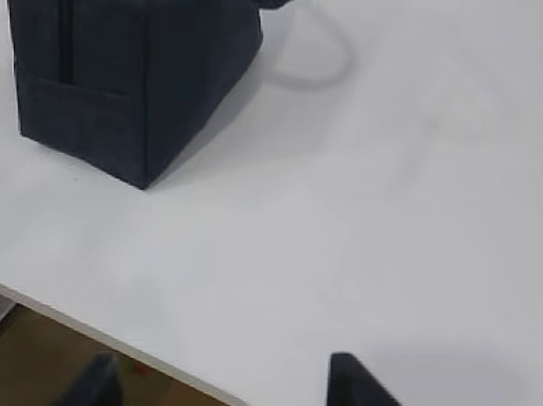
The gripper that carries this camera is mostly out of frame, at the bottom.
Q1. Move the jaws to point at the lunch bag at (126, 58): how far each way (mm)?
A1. 56 to the left / 7 up

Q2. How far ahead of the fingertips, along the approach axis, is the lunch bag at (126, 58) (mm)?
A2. 378

